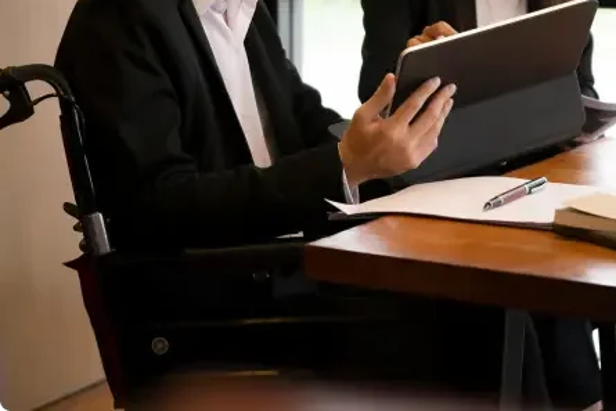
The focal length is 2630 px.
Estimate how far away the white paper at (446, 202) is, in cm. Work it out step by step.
Edge pixels: (330, 218), (594, 190)
Physical span across the view ~ 30.4 cm
Span in pixels = sqrt((594 - 330)**2 + (218 - 190)**2) = 265 px
Distance = focal length * physical span / span in pixels = 2630 * 30.4 / 265 = 301.7 cm
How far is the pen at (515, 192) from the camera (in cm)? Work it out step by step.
Edge pixels: (482, 209), (547, 179)
Physical span across the view ~ 8.2 cm
Span in pixels = sqrt((547 - 482)**2 + (209 - 179)**2) = 72 px
Distance = focal length * physical span / span in pixels = 2630 * 8.2 / 72 = 299.5 cm
